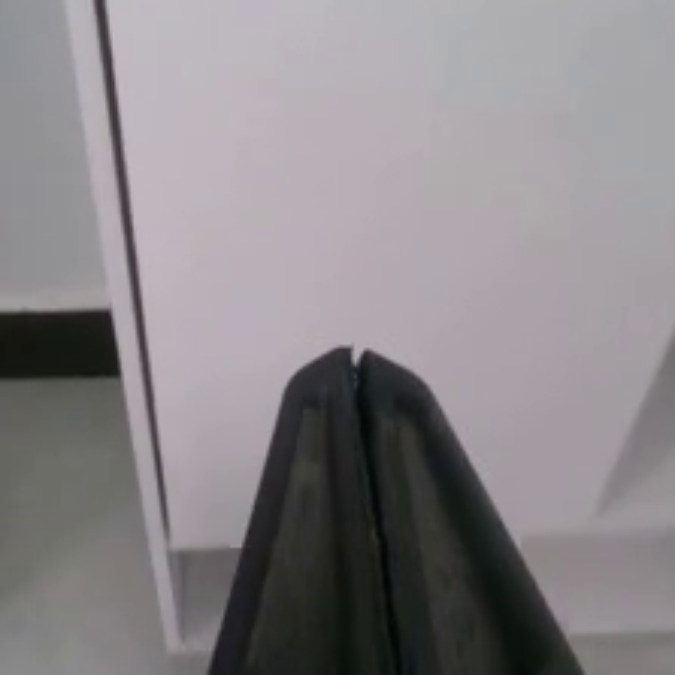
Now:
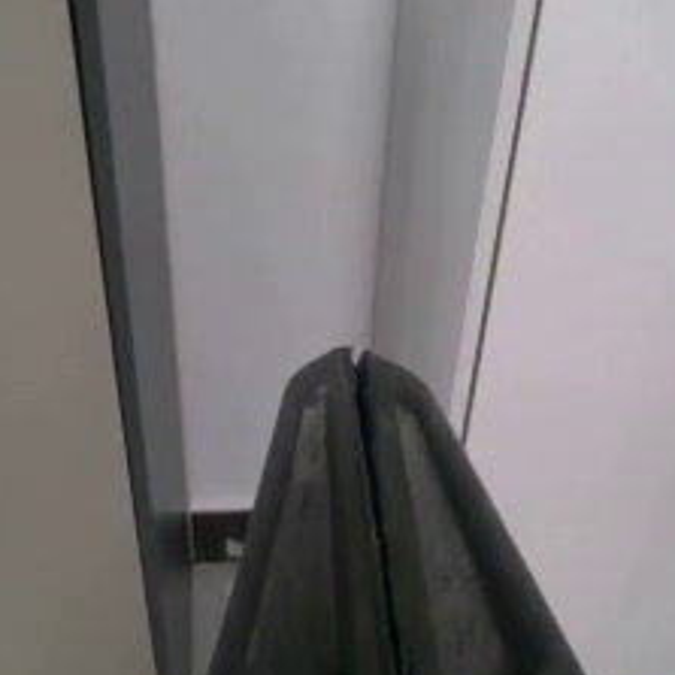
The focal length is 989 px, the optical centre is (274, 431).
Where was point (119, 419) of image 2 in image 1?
out of view
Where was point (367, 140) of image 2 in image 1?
out of view
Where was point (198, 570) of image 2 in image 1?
out of view
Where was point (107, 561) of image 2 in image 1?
out of view
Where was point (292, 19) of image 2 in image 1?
out of view
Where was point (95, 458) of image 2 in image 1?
out of view
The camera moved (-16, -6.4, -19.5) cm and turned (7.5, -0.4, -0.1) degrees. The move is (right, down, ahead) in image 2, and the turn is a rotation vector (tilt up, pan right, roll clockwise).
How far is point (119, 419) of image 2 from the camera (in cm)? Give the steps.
Match in image 1: out of view, so can't triangulate
Estimated depth ≈ 53.9 cm
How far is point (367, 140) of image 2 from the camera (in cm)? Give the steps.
Match in image 1: out of view, so can't triangulate
Estimated depth ≈ 73.0 cm
